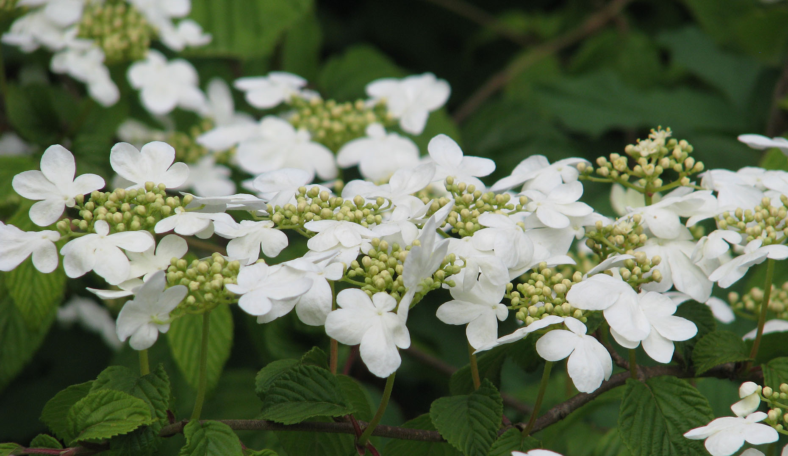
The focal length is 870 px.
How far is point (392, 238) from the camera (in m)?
0.262
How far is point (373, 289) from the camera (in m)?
0.248
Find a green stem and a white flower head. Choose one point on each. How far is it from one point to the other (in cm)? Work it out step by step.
Green stem: at (202, 368), depth ≈ 25.7 cm
White flower head: at (54, 185), depth ≈ 26.4 cm
Gap across the image ≈ 7.2 cm
Depth gap = 26.4 - 25.7 = 0.7 cm
Straight-line distance = √(gap across the image² + depth gap²) = √(7.2² + 0.7²) = 7.2 cm
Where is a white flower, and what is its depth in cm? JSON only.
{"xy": [103, 253], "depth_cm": 24.7}
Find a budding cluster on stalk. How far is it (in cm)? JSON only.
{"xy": [123, 208], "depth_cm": 25.5}
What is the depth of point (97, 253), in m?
0.247
